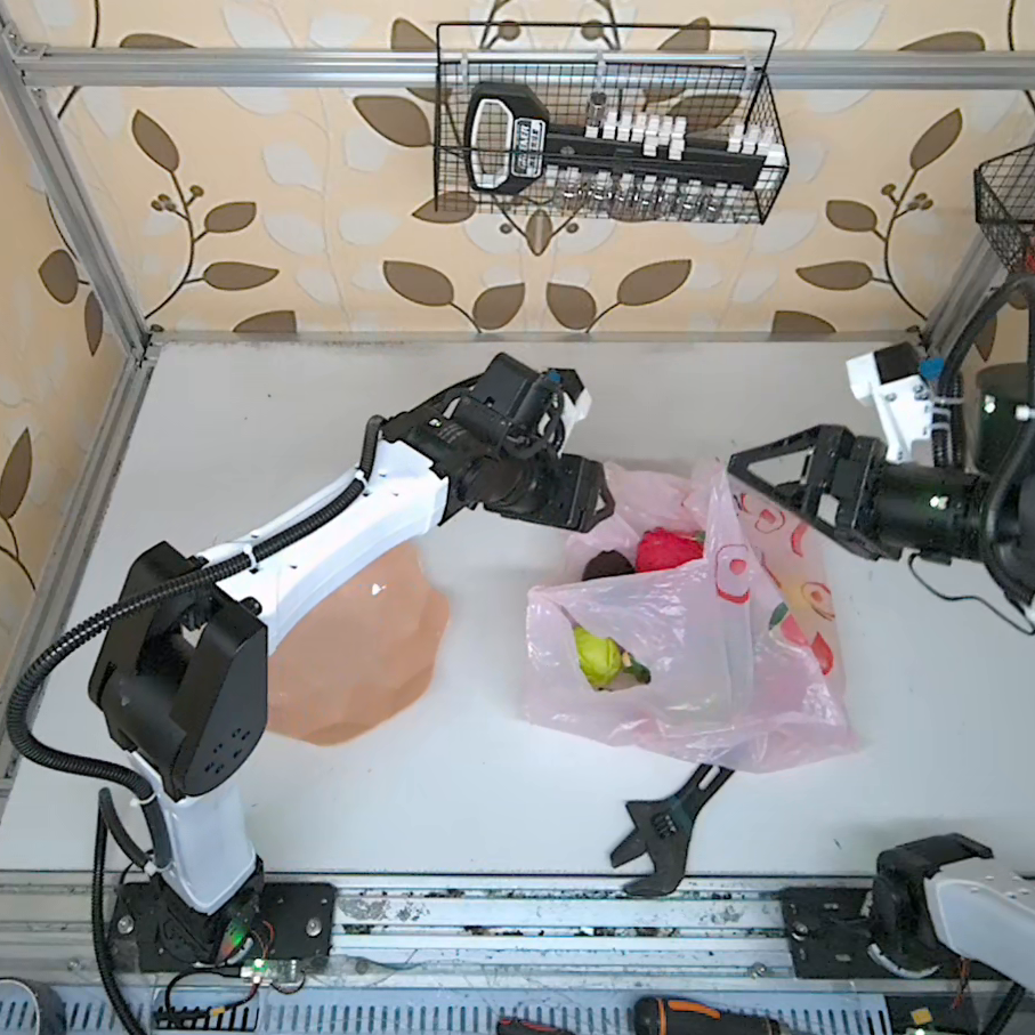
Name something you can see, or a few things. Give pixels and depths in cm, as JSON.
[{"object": "black socket set holder", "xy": [512, 142], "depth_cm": 85.4}]
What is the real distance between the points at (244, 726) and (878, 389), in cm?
47.5
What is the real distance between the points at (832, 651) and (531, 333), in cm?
62.3
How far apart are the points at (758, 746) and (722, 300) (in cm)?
63.7
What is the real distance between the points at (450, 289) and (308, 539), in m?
0.733
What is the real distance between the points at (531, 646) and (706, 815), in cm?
25.1
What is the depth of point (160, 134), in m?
1.016
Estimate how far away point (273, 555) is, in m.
0.506
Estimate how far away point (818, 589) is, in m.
0.918
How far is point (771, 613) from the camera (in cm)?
80.8
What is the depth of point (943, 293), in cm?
118.4
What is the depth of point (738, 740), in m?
0.820
